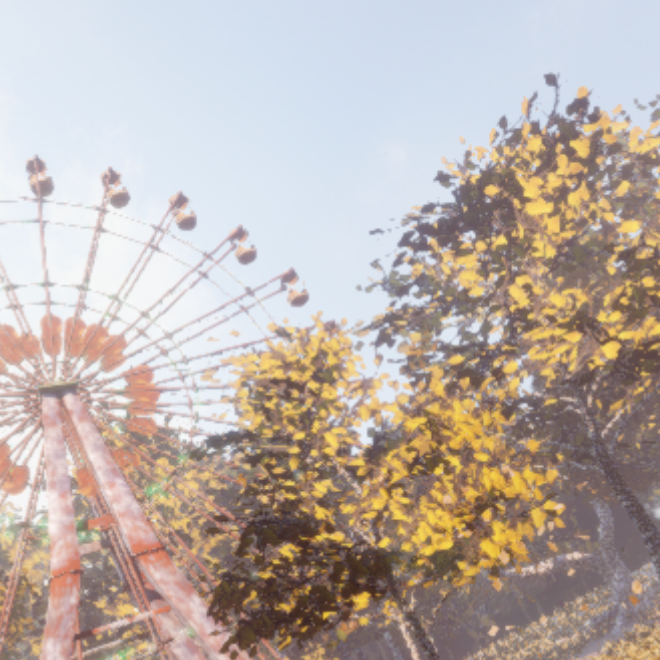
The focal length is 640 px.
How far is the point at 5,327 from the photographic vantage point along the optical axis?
1589 inches

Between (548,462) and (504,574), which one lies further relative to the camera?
(504,574)

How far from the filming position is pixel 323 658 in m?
49.7

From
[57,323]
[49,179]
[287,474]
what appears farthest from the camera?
[49,179]

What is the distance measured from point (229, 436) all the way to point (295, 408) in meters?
3.40

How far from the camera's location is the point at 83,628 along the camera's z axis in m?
53.9

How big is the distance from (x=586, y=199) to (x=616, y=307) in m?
10.6

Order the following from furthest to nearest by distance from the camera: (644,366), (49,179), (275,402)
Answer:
(49,179) > (644,366) > (275,402)

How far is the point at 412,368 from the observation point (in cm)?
4431

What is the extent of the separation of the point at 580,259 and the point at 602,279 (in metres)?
22.5

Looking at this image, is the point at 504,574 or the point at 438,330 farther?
the point at 504,574

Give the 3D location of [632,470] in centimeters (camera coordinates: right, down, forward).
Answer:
(2425, 1181, 5236)

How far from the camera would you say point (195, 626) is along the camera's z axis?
29934mm

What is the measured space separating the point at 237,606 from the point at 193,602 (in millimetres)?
8902

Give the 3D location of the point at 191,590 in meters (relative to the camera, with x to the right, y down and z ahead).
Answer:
(-7.25, 13.66, 31.10)

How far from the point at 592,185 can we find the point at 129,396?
102ft

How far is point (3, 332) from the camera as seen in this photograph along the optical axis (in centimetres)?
4012

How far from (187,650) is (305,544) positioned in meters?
20.2

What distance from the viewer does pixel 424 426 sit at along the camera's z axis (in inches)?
942

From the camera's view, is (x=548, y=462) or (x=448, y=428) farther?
(x=548, y=462)

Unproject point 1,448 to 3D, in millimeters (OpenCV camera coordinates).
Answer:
(-19134, 6986, 35286)

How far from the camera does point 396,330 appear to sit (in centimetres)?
4314

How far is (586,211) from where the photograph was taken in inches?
1595
